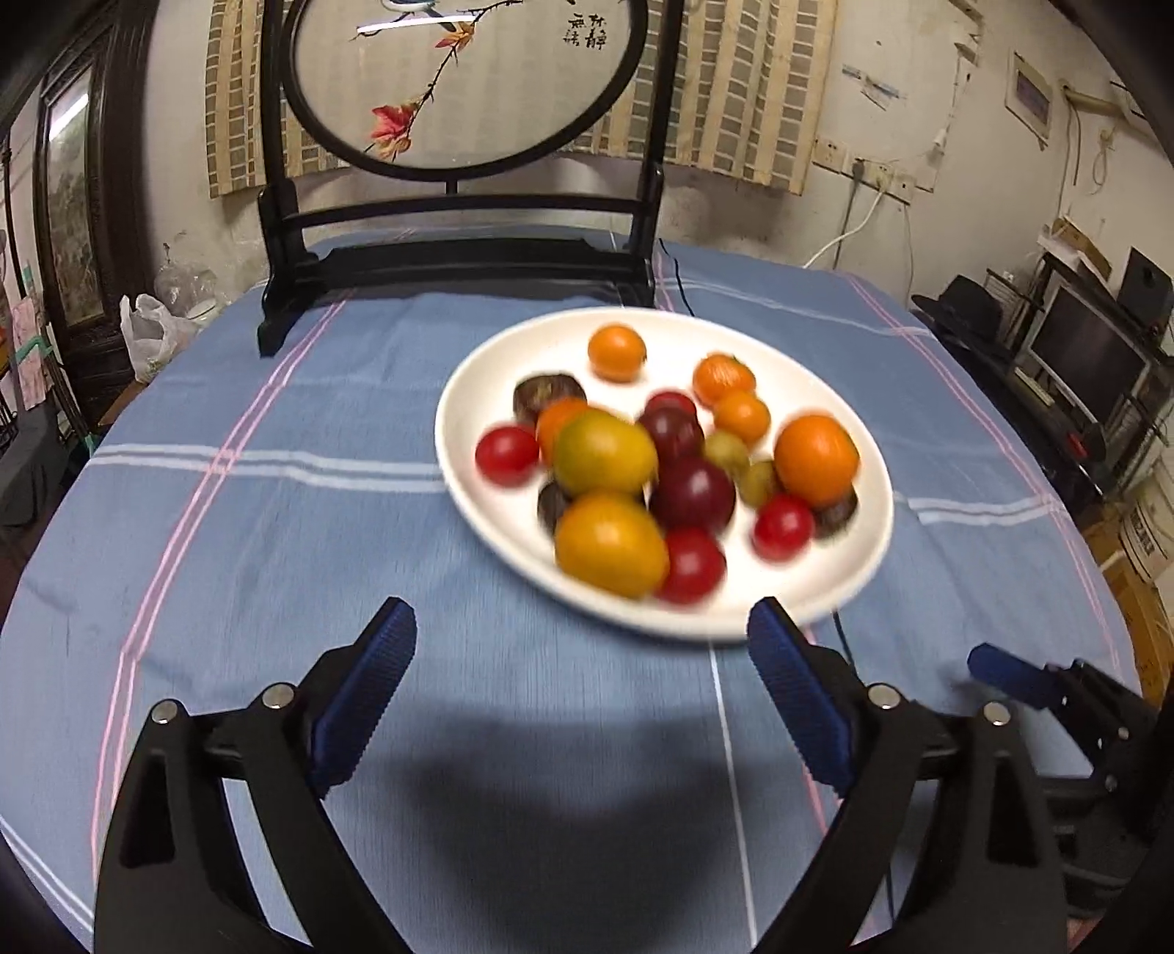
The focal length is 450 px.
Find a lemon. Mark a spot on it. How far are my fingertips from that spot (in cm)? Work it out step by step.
Where the fingertips would meet: pixel (579, 600), depth ≈ 13.1 cm
Lemon: pixel (604, 452), depth ≈ 16.9 cm
Forward = object depth − fingertip depth = 16.9 − 13.1 = 3.8 cm
Right of the fingertips ≈ 0.9 cm
Down from the fingertips ≈ -4.6 cm
Straight-line distance = √(forward² + right² + down²) = √(3.8² + 0.9² + (-4.6)²) = 6.0 cm
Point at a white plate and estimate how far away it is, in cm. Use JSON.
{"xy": [844, 588], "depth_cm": 16.3}
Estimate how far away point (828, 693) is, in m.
0.070
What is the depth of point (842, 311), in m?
0.487
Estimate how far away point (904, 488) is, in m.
0.266
